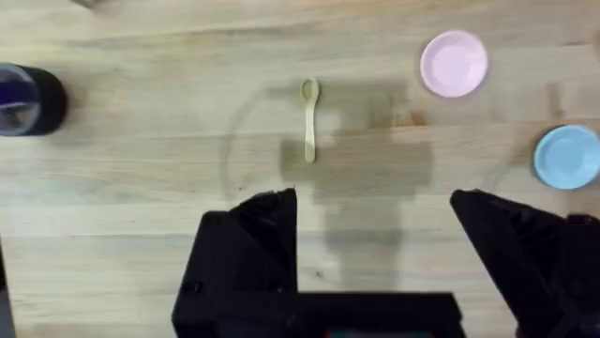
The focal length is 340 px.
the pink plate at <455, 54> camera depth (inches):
16.6
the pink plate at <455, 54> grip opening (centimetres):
7.9
